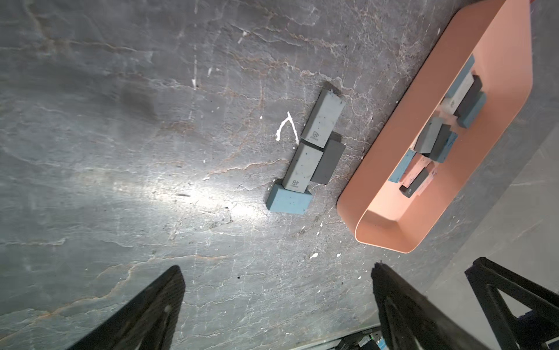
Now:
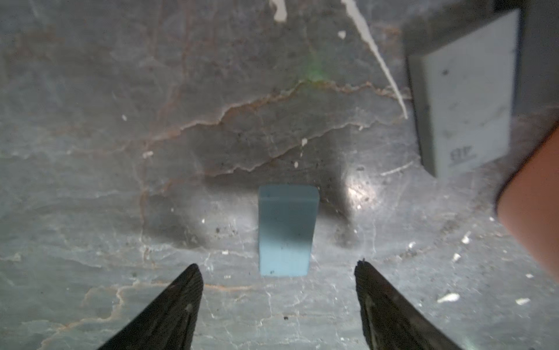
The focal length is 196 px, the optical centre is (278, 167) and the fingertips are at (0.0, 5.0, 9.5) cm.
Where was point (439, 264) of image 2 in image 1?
[312, 237]
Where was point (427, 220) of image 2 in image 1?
[309, 215]
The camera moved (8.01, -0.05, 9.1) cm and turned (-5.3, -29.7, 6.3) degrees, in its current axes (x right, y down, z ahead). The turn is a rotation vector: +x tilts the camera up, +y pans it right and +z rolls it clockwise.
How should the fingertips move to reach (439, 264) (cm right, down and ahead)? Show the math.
Same point in image 1: (312, 237)
Lens distortion: small, but non-square pixels can throw off triangulation
Depth ≈ 11.0 cm
Right of the camera ≈ 9.0 cm
Down from the camera ≈ 5.1 cm
From the fingertips = (right, down, depth) − fingertips = (9.0, 5.1, 11.0) − (0.0, 5.0, 9.5) = (9.0, 0.1, 1.5) cm
If I closed now, would that point be between the fingertips? no
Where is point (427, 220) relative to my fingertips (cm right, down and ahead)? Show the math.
Same point in image 1: (309, 215)
Lens distortion: small, but non-square pixels can throw off triangulation
Depth ≈ 9.5 cm
Right of the camera ≈ 7.3 cm
Down from the camera ≈ 2.4 cm
From the fingertips = (right, down, depth) − fingertips = (7.3, 2.4, 9.5) − (0.0, 5.0, 9.5) = (7.3, -2.6, 0.0) cm
If I closed now, would that point be between the fingertips? no
